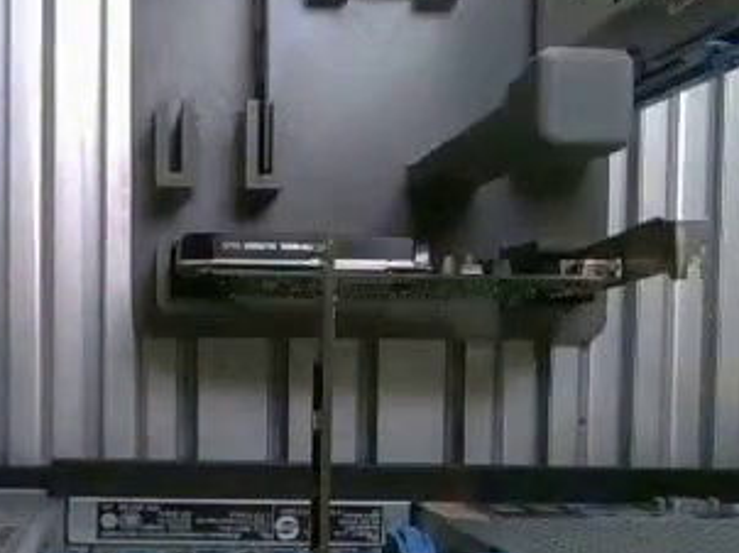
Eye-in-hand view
Need to know the nearer one: point (204, 253) or point (1, 13).
Answer:
point (204, 253)
Which one is less deep in the scene, the grey holder tray seen at (209, 77) or point (45, 527)?
Answer:
point (45, 527)
Give me the range from the camera to point (11, 346). I need it in cm.
Answer:
38.8
Depth to point (612, 11), please. I need it in cm.
Answer:
38.0
Is the separation between point (375, 62) and the camera under 30 centimeters? True or false?
Answer:
false
Checking: how far is point (390, 42) from my camera right now in cm?
Answer:
43.2
What is the direct line distance between the grey holder tray seen at (209, 77) and point (45, 527) in cm?
Answer:
19.7
